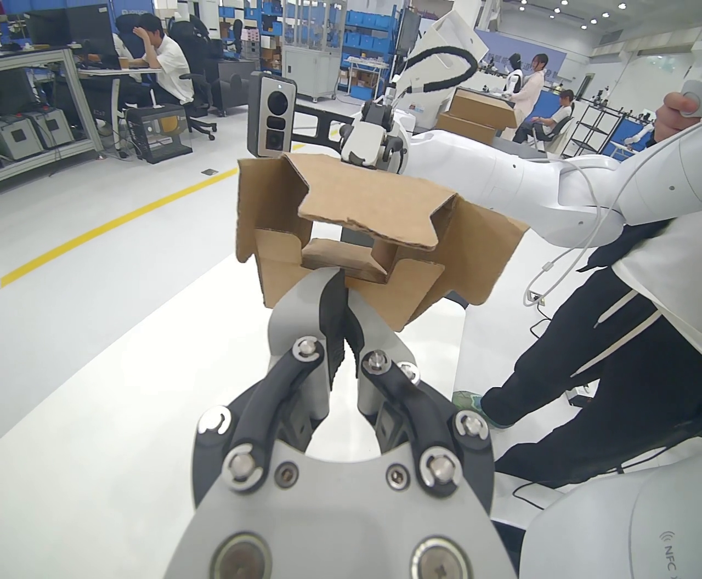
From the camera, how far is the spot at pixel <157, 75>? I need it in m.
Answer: 2.328 meters
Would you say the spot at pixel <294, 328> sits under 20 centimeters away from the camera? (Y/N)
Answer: Y
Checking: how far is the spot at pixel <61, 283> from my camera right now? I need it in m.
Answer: 1.329 meters
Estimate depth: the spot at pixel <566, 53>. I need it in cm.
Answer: 487.4 centimeters
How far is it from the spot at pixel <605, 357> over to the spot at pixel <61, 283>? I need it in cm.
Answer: 228.6 centimeters
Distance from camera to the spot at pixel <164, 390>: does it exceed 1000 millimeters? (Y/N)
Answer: N
